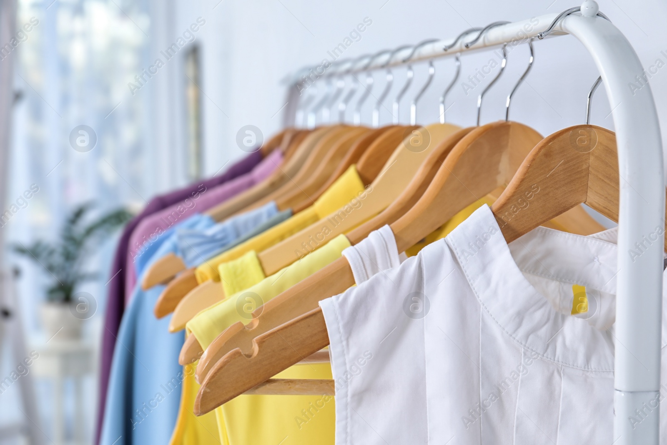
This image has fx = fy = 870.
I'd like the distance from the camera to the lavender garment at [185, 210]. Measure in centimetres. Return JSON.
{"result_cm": 90.7}

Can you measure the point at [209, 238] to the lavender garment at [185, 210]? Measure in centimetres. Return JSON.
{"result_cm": 14.0}

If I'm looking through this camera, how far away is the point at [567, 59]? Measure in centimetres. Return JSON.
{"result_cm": 73.2}

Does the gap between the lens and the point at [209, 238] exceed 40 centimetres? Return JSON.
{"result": true}

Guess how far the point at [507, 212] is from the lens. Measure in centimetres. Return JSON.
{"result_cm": 56.5}

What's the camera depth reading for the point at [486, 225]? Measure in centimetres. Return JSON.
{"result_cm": 56.3}

